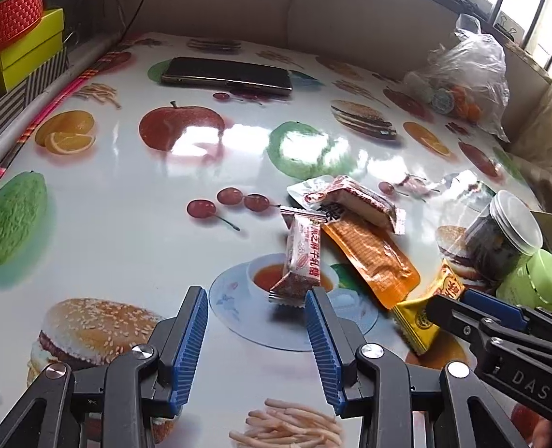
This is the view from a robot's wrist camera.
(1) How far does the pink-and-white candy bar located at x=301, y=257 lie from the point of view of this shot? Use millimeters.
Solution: It's about 178 millimeters away.
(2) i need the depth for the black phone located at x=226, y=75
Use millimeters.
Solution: I'd estimate 334 millimeters.
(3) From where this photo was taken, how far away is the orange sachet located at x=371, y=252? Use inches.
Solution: Depth: 8.3 inches.
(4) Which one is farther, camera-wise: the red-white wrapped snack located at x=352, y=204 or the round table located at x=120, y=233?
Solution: The red-white wrapped snack, by depth.
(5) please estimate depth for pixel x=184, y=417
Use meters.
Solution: Maybe 0.123 meters.
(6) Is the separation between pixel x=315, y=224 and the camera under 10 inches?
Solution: yes
